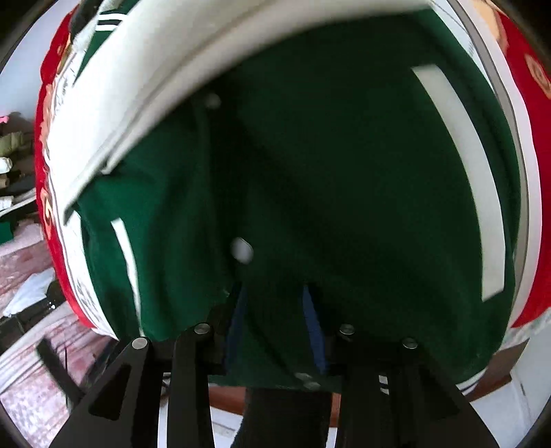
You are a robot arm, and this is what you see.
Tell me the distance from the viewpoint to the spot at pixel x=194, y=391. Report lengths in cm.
4.6 cm
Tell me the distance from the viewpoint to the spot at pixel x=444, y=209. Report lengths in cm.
9.4 cm
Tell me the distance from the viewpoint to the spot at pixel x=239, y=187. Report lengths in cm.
12.8 cm
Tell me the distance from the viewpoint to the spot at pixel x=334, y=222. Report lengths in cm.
11.4 cm
